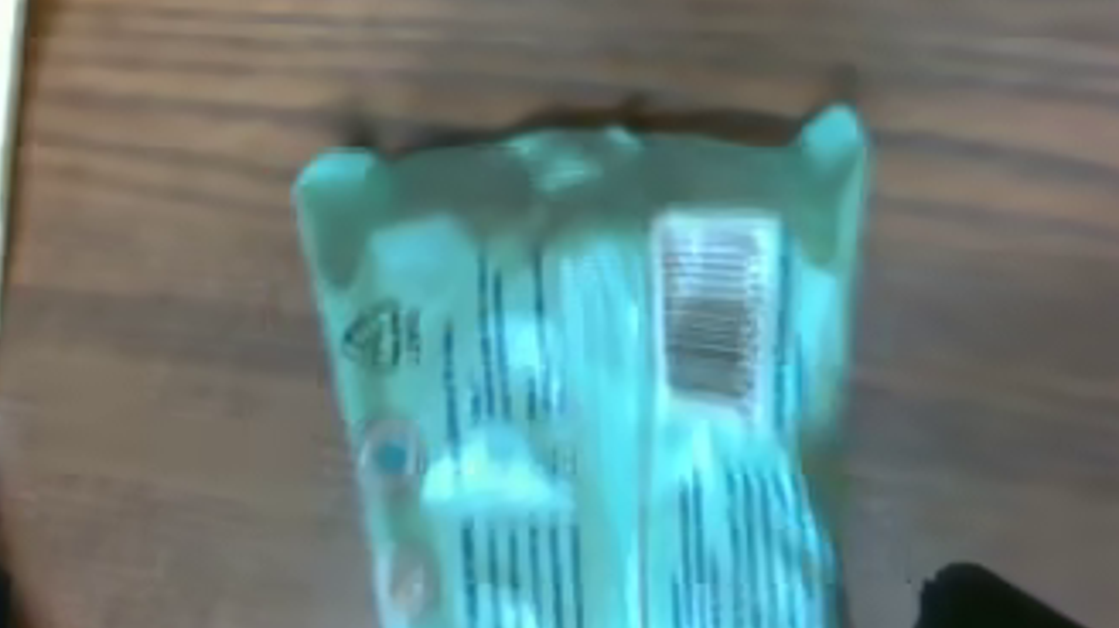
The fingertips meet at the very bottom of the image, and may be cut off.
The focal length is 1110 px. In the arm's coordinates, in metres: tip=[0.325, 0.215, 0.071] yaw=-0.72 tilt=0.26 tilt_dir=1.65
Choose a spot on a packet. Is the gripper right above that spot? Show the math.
Packet: at (605, 472)
Where the gripper would land: (549, 357)
Offset right in the picture ~ 0.009 m
Offset up in the picture ~ -0.016 m
Picture right, in the arm's axes = (cos(yaw), sin(yaw)) = (cos(-0.72), sin(-0.72)) = (0.752, -0.659)
Picture up, in the arm's axes = (-sin(yaw), cos(yaw)) = (0.659, 0.752)
Move = offset right * picture right + offset up * picture up = 0.009 * (0.752, -0.659) + (-0.016) * (0.659, 0.752) = (-0.004, -0.018) m
Goal = tip + move = (0.325, 0.215) + (-0.004, -0.018) = (0.321, 0.197) m
Distance to move = sqrt((-0.004)**2 + (-0.018)**2) = 0.018 m
Lined up (within 0.02 m)? 0.018 < 0.02, so yes
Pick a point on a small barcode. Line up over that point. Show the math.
Small barcode: at (711, 305)
Where the gripper would land: (549, 357)
Offset right in the picture ~ 0.022 m
Offset up in the picture ~ 0.008 m
Picture right, in the arm's axes = (cos(yaw), sin(yaw)) = (cos(-0.72), sin(-0.72)) = (0.752, -0.659)
Picture up, in the arm's axes = (-sin(yaw), cos(yaw)) = (0.659, 0.752)
Move = offset right * picture right + offset up * picture up = 0.022 * (0.752, -0.659) + 0.008 * (0.659, 0.752) = (0.022, -0.008) m
Goal = tip + move = (0.325, 0.215) + (0.022, -0.008) = (0.347, 0.207) m
Distance to move = sqrt(0.022**2 + (-0.008)**2) = 0.023 m
Lined up before the move (within 0.02 m)? 0.023 >= 0.02, so no
